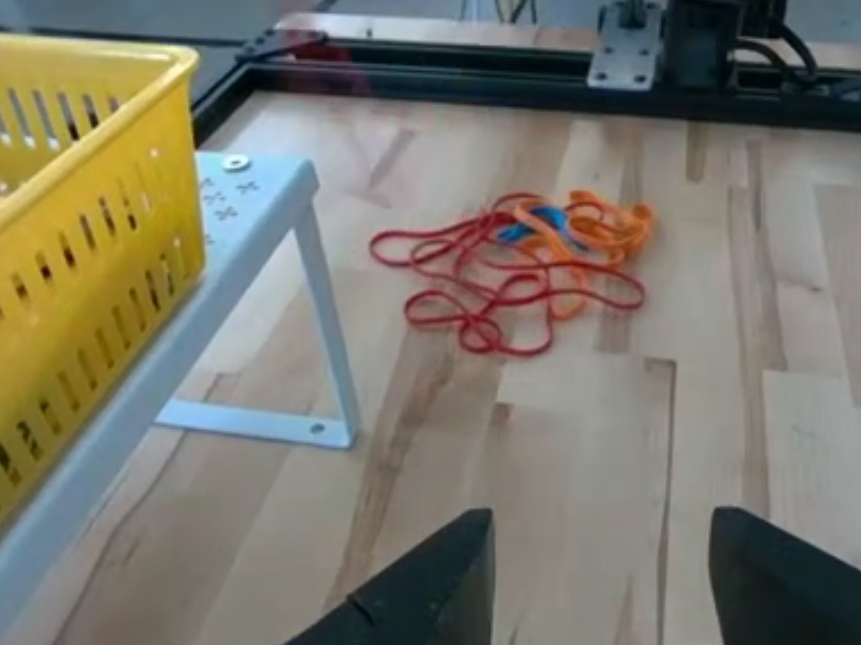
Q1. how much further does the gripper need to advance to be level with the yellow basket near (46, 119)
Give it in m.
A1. Looks like 0.105 m.

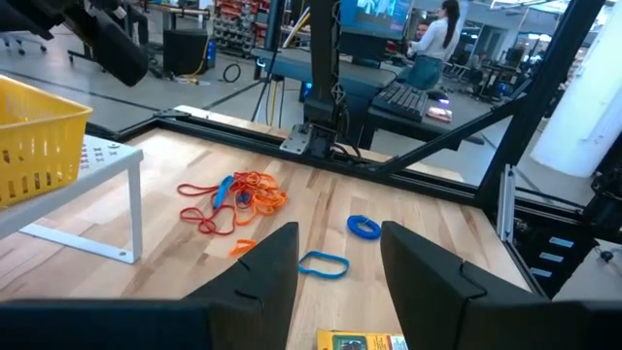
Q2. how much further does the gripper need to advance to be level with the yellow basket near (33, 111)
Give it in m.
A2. Looks like 0.146 m.

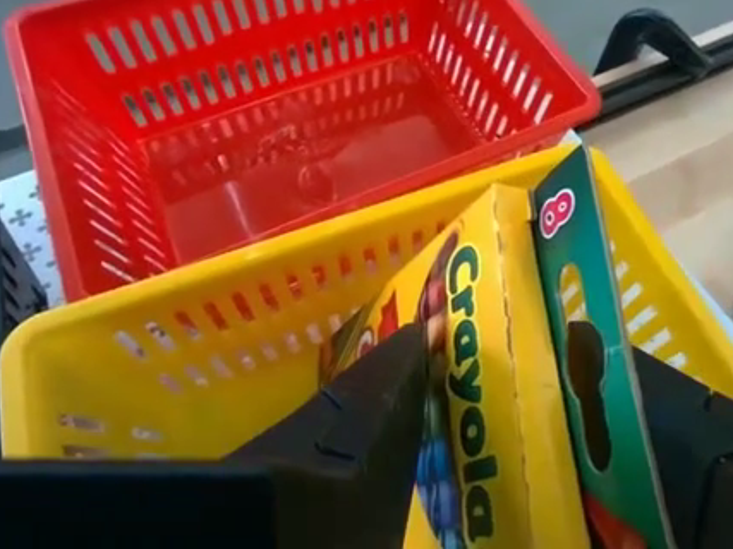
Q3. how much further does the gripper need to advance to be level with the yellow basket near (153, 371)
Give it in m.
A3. Looks like 0.035 m.

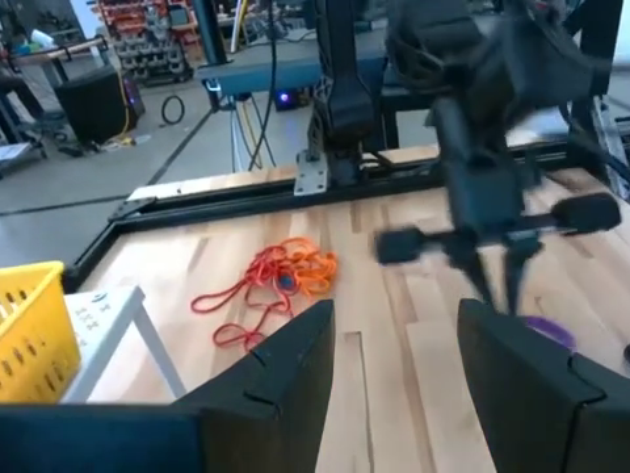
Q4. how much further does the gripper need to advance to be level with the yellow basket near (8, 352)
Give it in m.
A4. Looks like 0.052 m.

